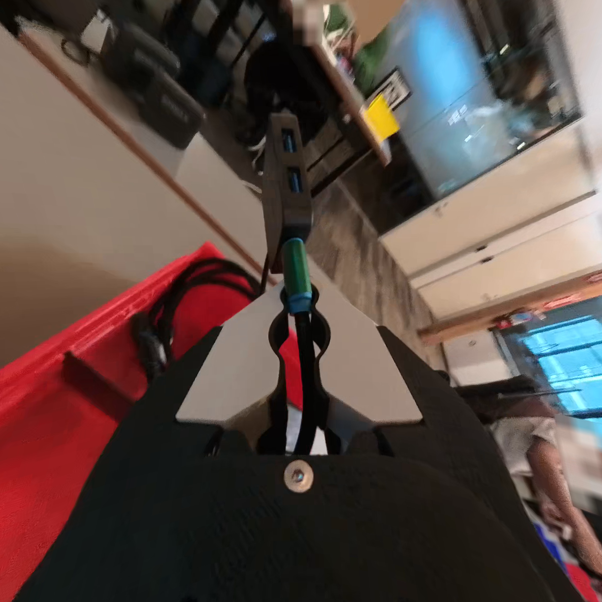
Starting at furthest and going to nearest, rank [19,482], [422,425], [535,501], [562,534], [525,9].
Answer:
1. [525,9]
2. [535,501]
3. [562,534]
4. [19,482]
5. [422,425]

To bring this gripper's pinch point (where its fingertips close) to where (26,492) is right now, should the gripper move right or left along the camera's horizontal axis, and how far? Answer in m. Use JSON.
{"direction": "left", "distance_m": 0.191}

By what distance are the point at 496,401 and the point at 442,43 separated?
134.62 inches

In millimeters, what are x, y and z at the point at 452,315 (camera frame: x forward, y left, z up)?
(4756, -2861, -275)

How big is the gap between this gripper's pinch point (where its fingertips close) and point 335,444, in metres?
0.268

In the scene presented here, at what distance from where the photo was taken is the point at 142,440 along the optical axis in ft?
0.198

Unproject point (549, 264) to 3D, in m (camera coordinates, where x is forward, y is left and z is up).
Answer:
(3.732, -3.671, 0.544)

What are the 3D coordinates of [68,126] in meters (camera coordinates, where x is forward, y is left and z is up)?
(0.304, 0.280, 0.210)

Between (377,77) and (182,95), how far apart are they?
3393 millimetres

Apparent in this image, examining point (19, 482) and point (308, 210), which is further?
point (19, 482)

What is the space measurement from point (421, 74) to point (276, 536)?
3.920 m

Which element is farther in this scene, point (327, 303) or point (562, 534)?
point (562, 534)

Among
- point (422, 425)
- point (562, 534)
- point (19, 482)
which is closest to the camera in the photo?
point (422, 425)

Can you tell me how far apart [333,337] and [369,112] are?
1.848m

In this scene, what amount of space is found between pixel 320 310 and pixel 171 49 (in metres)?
2.122

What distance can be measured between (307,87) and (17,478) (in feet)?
5.568

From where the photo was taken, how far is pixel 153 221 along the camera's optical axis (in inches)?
13.39

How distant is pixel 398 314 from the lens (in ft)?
10.595

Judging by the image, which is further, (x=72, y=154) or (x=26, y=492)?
(x=72, y=154)

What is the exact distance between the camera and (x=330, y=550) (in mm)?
41

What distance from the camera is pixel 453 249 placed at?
3.945m

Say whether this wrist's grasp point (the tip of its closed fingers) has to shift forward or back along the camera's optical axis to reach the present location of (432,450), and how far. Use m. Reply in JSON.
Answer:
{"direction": "back", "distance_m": 0.095}

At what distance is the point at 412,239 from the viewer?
3957 millimetres

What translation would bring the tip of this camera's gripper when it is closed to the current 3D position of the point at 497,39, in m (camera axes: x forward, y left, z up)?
(2.350, -1.944, 2.574)

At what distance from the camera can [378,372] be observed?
77 millimetres

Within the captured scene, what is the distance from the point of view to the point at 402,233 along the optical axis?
3.915 m

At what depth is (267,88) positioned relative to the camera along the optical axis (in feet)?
4.416
